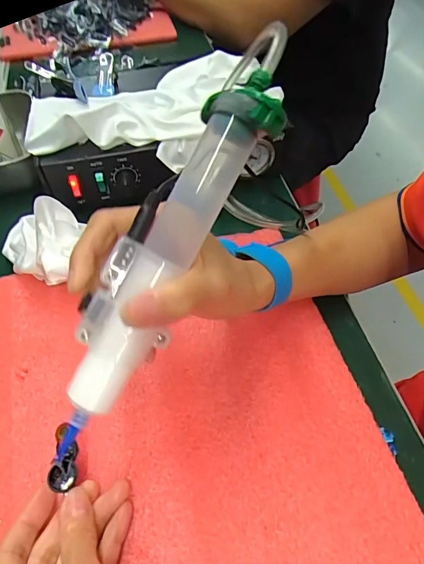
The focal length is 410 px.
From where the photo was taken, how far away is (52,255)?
30.3 centimetres

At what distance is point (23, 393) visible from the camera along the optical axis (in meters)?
0.277

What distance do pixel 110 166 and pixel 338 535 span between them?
1.060 feet

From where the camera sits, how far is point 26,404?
27.2cm

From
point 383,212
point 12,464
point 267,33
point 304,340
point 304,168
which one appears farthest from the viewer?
point 304,168

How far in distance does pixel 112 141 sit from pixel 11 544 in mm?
290

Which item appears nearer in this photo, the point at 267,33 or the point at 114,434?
the point at 267,33

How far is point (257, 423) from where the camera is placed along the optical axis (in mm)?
266

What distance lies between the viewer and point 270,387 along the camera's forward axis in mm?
279

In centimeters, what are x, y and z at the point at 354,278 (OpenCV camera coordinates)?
(11.3, -0.3, 32.4)

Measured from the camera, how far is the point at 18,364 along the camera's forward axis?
291mm

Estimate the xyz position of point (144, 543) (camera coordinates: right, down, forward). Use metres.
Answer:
(-0.037, 0.145, 0.227)

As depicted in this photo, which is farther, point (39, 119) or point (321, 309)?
point (39, 119)

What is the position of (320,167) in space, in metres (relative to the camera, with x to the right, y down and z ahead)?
(0.257, -0.270, 0.965)

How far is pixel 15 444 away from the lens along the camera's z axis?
256mm

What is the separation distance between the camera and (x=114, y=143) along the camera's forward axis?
0.351m

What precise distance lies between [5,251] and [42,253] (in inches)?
2.57

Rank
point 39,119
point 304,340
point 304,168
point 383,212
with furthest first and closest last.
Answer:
point 304,168 > point 39,119 > point 383,212 > point 304,340

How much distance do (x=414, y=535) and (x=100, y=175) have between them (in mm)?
347

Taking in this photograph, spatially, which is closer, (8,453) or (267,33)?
(267,33)

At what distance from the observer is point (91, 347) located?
7.53 inches

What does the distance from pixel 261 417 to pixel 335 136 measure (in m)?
0.806
